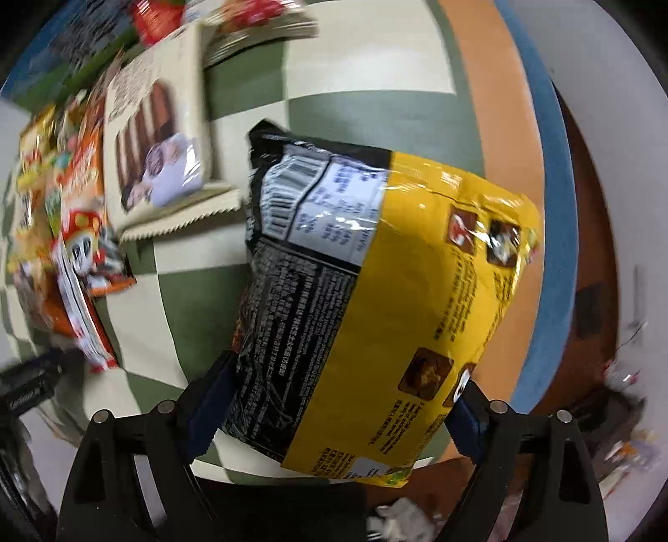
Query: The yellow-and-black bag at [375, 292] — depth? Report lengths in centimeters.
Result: 7 cm
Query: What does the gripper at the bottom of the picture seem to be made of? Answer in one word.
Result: Plastic
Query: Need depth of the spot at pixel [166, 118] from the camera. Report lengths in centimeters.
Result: 8 cm
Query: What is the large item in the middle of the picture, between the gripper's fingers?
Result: A yellow and black snack bag
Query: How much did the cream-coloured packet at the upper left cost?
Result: I can't tell its price from the photo.
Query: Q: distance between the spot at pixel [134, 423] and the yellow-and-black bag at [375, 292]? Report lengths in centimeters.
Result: 9 cm
